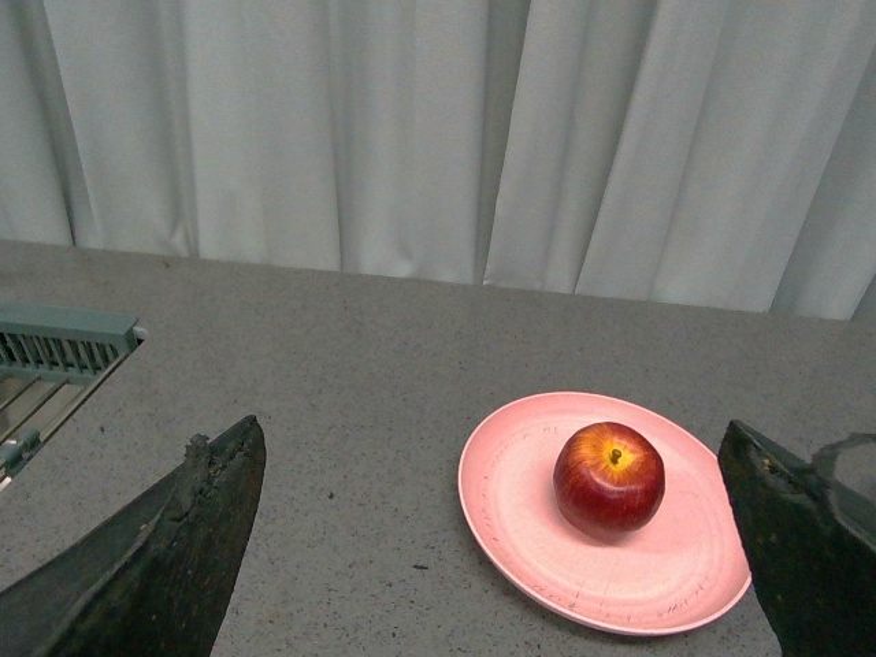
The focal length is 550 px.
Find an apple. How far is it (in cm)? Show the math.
Position in the image: (609, 475)
Endpoints: (583, 531), (634, 430)
Span in pixels = sqrt((634 - 583)^2 + (531 - 430)^2) = 113 px
True span: about 8.3 cm
Distance = focal length * true span / span in pixels = 550 * 8.3 / 113 = 40.4 cm
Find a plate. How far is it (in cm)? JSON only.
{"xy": [676, 574], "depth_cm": 39.2}
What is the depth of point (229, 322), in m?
0.647
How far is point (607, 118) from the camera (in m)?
0.629
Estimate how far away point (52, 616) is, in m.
0.057
